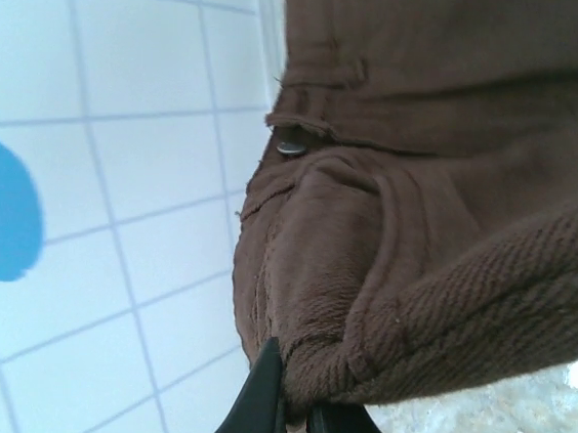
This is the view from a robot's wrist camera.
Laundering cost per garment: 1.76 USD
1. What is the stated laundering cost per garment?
The stated laundering cost is 1.76 USD per garment.
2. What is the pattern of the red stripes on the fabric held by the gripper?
The fabric held by the gripper has no red stripes, as it is plain brown.
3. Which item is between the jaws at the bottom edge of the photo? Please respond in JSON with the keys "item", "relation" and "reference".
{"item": "cloth", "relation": "between", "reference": "gripper jaws"}
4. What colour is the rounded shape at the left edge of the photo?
The rounded shape at the left edge is blue.
5. Guess how far the blue sticker at [1, 212] is from the lens. Use cm.
23.0 centimetres.
